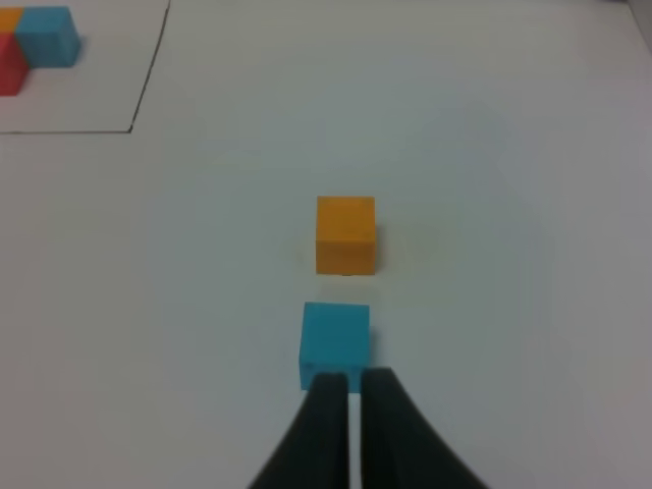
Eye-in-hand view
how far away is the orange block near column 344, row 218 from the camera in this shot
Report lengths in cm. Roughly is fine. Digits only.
43

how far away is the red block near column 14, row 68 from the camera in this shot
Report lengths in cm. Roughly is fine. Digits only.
56

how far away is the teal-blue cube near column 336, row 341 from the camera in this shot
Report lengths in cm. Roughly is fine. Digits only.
37

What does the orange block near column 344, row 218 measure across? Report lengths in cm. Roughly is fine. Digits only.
4

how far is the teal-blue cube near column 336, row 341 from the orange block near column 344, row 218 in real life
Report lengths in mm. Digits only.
95

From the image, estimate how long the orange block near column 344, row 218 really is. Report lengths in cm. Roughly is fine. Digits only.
5

